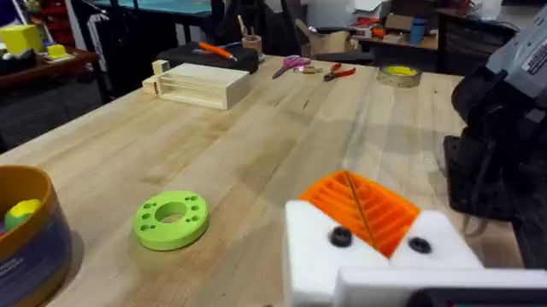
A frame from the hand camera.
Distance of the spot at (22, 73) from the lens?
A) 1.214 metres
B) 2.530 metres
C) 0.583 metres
A)
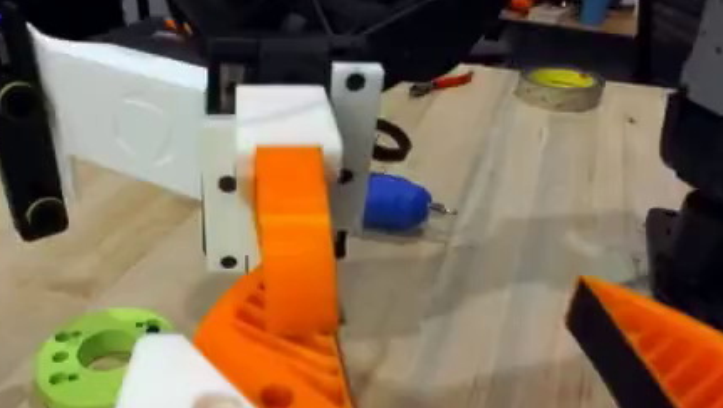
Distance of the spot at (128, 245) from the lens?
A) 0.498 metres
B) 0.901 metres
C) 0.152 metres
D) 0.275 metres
A)
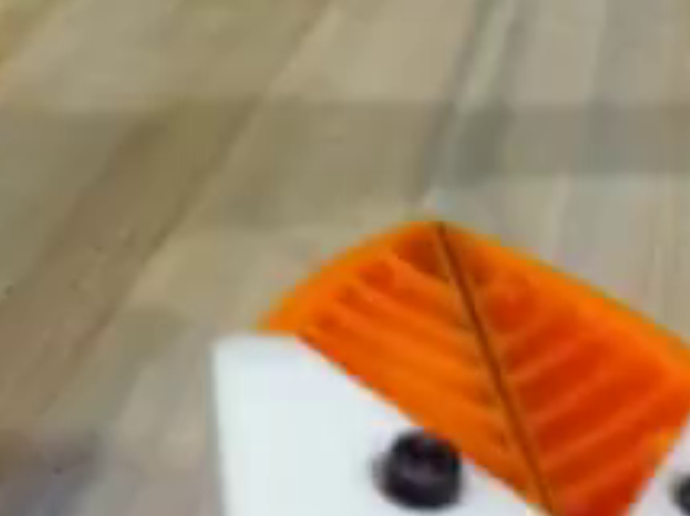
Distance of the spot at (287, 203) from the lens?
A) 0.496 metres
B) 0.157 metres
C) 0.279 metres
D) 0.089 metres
A)
